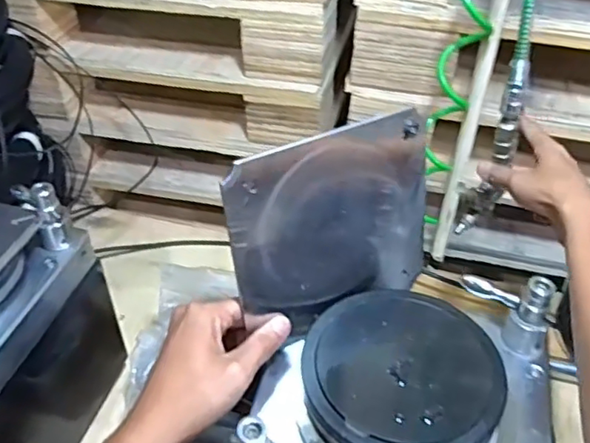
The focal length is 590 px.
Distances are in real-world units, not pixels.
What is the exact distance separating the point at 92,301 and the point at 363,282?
332mm

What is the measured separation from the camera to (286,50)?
33.39 inches

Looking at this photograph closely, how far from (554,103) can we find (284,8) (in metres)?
0.39

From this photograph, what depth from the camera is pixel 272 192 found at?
414 millimetres

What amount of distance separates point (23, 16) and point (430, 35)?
0.63 meters

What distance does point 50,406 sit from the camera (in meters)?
0.70

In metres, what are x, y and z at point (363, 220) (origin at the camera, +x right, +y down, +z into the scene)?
(0.055, -0.001, 0.472)

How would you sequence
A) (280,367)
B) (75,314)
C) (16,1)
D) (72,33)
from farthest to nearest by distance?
(72,33) → (16,1) → (75,314) → (280,367)

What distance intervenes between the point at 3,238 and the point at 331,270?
0.30m

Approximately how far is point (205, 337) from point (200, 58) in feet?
2.00

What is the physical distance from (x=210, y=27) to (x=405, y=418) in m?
0.77

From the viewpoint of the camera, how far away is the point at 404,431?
0.40m

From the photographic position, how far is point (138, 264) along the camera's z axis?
89.9 cm

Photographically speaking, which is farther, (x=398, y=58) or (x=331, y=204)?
(x=398, y=58)

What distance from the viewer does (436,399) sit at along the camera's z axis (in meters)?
0.41

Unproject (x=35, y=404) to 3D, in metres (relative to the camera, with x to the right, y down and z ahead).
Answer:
(-0.300, 0.211, 0.682)

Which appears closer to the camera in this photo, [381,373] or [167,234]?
[381,373]

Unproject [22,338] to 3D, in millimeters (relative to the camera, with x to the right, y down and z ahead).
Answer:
(-239, 103, 518)

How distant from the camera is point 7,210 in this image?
0.57 metres

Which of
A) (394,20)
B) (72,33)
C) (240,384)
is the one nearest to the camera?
(240,384)

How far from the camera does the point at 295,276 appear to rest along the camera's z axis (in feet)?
1.50

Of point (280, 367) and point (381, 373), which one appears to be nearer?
point (381, 373)

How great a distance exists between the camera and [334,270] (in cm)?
48.0
